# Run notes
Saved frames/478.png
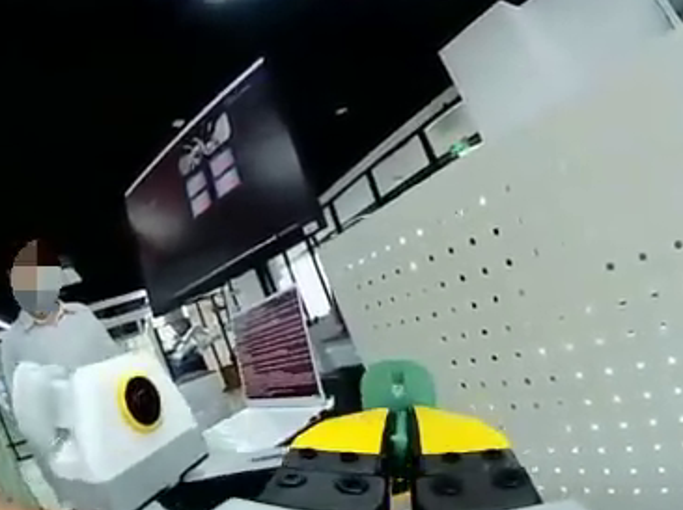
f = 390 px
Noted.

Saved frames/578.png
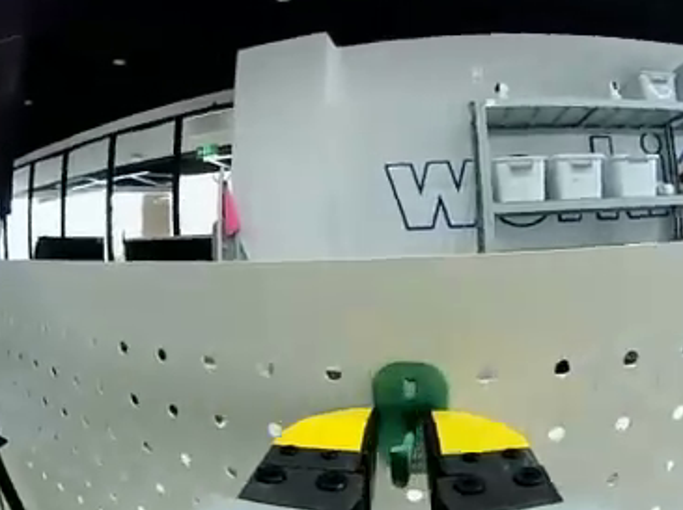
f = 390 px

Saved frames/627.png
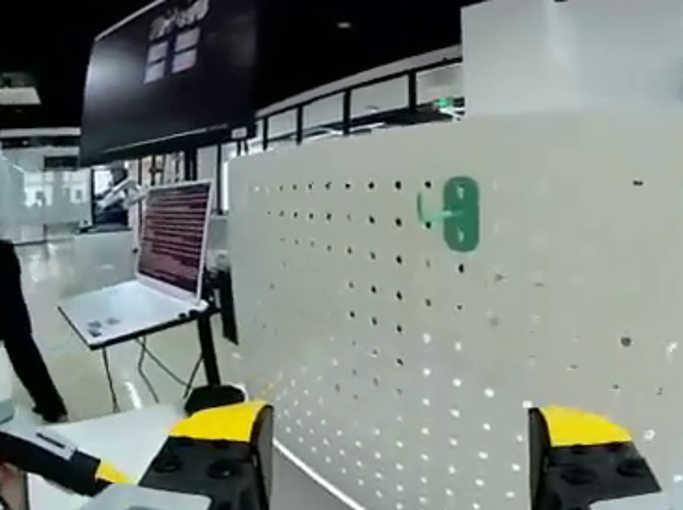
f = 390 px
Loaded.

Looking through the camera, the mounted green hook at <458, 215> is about 0.227 m away.
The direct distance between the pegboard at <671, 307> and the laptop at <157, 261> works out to 0.923 m.
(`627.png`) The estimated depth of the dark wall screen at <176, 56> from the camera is 0.646 m.
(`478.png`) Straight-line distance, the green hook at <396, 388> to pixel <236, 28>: 2.682 m.
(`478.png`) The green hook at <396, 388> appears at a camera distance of 0.124 m.
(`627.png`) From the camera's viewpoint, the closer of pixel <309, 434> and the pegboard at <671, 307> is the pegboard at <671, 307>.
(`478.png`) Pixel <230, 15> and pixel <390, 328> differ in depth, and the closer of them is pixel <390, 328>.
